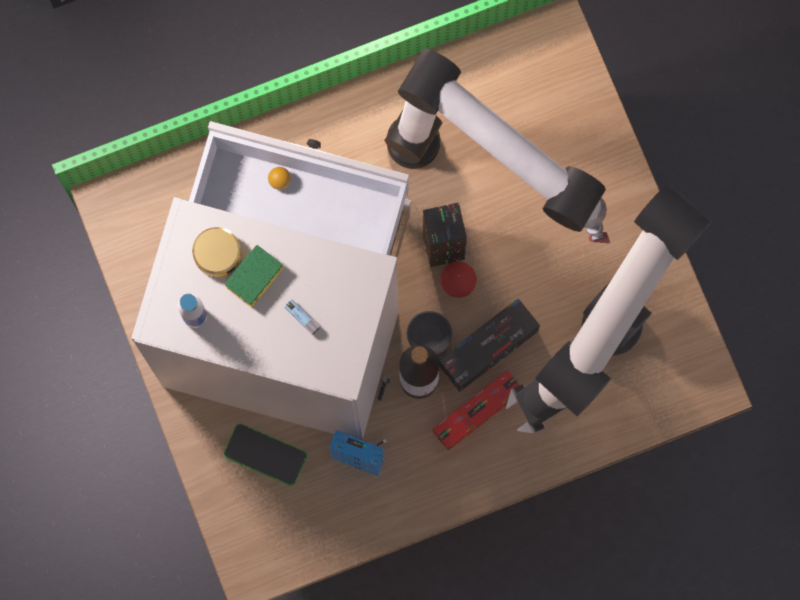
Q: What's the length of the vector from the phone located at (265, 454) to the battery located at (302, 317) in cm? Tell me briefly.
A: Best guess: 58 centimetres.
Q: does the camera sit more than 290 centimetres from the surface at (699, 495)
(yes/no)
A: Yes
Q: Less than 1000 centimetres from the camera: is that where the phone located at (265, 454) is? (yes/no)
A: Yes
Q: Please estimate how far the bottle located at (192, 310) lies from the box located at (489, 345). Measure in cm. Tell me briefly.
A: About 79 centimetres apart.
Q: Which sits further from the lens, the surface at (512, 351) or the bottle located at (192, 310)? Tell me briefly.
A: The surface at (512, 351) is more distant.
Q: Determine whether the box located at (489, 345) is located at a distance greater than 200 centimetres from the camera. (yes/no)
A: Yes
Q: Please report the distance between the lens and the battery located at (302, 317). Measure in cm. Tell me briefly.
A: Its depth is about 436 centimetres.
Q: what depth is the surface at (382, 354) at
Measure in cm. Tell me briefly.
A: I'd estimate 476 centimetres.
